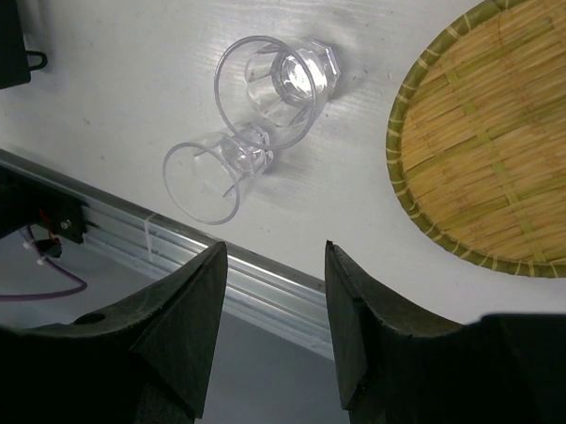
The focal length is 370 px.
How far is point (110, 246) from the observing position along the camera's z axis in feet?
1.542

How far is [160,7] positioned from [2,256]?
1.883 ft

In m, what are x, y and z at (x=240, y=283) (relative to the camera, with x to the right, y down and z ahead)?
(-0.046, 0.078, 0.404)

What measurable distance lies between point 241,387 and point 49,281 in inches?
14.29

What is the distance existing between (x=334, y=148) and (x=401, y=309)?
210mm

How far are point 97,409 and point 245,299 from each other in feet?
1.188

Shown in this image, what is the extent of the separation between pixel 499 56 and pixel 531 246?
12.4 cm

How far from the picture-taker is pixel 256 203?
1.114ft

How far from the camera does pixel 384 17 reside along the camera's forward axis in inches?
8.77

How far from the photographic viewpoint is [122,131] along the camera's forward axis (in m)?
0.365

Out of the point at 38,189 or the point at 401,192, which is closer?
the point at 401,192

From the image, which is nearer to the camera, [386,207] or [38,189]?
[386,207]

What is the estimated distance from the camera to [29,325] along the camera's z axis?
742 mm

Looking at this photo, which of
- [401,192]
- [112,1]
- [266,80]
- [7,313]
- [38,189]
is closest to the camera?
[401,192]

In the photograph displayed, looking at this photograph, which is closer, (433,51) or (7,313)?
(433,51)

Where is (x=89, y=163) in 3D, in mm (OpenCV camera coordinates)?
(-217, -54, 412)

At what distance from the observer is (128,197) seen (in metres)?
0.413

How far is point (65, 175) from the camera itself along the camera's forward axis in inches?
17.66

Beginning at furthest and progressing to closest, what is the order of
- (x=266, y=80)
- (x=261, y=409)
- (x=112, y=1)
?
(x=261, y=409) → (x=112, y=1) → (x=266, y=80)

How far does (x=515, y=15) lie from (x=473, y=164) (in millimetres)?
87

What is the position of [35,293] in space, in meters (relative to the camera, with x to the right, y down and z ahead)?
(-0.439, 0.144, 0.652)

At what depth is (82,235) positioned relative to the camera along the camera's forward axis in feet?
1.574

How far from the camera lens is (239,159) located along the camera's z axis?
320 mm
